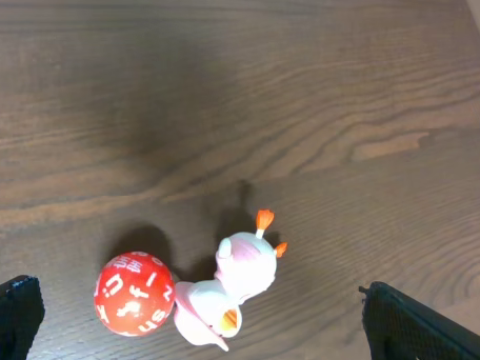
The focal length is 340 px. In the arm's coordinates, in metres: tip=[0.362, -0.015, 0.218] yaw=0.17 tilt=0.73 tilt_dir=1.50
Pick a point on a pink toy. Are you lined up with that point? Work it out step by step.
Pink toy: at (208, 299)
Where the gripper would land if it went straight down: (151, 289)
Gap right in the image ≈ 0.047 m
Gap up in the image ≈ -0.008 m
Image right, in the arm's axes = (cos(yaw), sin(yaw)) = (cos(0.17), sin(0.17)) = (0.986, 0.169)
Image up, in the arm's axes = (-sin(yaw), cos(yaw)) = (-0.169, 0.986)
Move = gap right × image right + gap up × image up = 0.047 × (0.986, 0.169) + (-0.008) × (-0.169, 0.986) = (0.048, 0.000) m
New position = tip + move = (0.362, -0.015) + (0.048, 0.000) = (0.410, -0.015) m
Length of the move = √(0.048² + 0.000²) = 0.048 m
Lined up (within 0.02 m)? 0.048 ≥ 0.02, so no
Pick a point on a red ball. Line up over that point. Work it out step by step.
Red ball: at (134, 295)
Where the gripper would land if it went straight down: (151, 289)
Gap right in the image ≈ -0.013 m
Gap up in the image ≈ -0.005 m
Image right, in the arm's axes = (cos(yaw), sin(yaw)) = (cos(0.17), sin(0.17)) = (0.986, 0.169)
Image up, in the arm's axes = (-sin(yaw), cos(yaw)) = (-0.169, 0.986)
Move = gap right × image right + gap up × image up = -0.013 × (0.986, 0.169) + (-0.005) × (-0.169, 0.986) = (-0.012, -0.007) m
New position = tip + move = (0.362, -0.015) + (-0.012, -0.007) = (0.350, -0.022) m
Length of the move = √((-0.012)² + (-0.007)²) = 0.014 m
Lined up before the move (within 0.02 m)? 0.014 < 0.02, so yes
